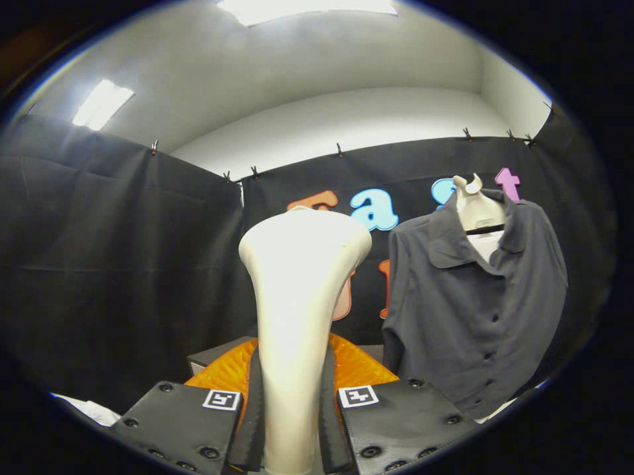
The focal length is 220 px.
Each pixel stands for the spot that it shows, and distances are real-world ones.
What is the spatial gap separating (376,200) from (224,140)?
2283 millimetres

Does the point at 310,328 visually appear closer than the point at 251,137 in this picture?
Yes

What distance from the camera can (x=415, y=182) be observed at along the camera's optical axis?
102.5 cm

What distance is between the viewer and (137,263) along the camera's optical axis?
61.1cm

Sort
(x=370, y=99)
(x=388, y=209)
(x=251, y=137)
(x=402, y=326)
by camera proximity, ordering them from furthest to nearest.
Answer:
(x=251, y=137)
(x=370, y=99)
(x=388, y=209)
(x=402, y=326)

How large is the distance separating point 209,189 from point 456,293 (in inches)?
50.22

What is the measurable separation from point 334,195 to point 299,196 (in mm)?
220

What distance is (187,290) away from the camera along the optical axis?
0.813 m

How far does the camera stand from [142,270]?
2.046 ft

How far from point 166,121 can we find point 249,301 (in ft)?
9.147

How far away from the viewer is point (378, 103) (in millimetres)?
1725

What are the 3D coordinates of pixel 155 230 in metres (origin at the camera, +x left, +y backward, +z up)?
(0.677, -0.731, 0.042)

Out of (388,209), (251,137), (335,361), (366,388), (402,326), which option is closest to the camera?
(366,388)

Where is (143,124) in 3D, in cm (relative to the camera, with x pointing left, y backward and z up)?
(219.5, -175.0, 178.6)

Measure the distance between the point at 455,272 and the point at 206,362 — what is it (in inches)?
26.65

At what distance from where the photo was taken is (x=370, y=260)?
104.6 cm

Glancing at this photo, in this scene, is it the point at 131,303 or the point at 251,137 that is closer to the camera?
the point at 131,303

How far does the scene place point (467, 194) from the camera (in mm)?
395

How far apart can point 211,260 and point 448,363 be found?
1.095 meters

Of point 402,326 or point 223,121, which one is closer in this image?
point 402,326

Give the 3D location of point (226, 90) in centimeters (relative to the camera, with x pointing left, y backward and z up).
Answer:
(94.6, -174.4, 196.7)

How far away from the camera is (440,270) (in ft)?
1.193

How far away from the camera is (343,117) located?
5.946 feet
